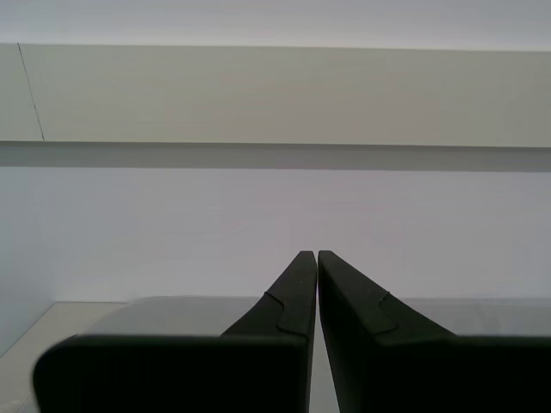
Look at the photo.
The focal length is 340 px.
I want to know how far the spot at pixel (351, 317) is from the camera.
67 millimeters
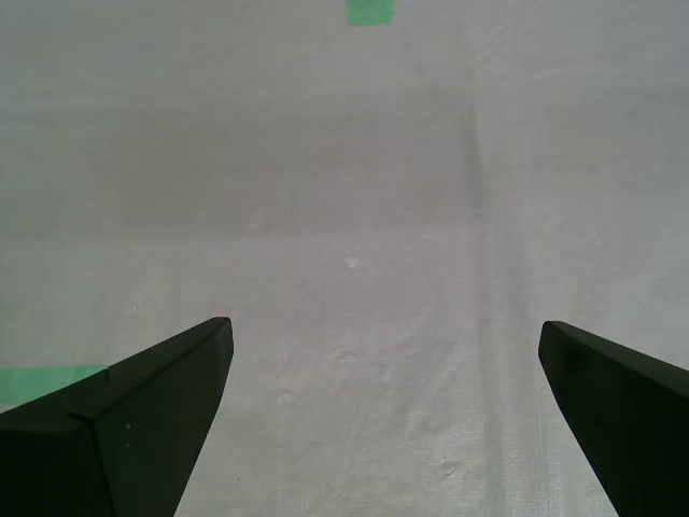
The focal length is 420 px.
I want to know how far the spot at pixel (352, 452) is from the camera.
219 millimeters
